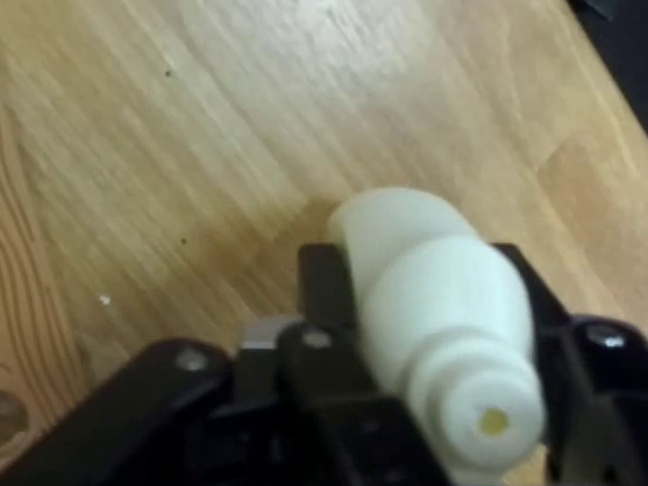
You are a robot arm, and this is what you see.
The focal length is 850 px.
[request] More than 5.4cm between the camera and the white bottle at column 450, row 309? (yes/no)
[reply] Yes
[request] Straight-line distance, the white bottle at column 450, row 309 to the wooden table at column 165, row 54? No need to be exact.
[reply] 9cm
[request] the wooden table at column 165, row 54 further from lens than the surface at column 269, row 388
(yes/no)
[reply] Yes
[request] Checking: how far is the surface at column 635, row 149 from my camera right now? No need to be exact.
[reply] 24cm
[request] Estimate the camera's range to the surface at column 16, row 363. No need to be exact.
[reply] 17cm
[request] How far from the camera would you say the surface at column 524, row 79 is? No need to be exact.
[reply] 22cm
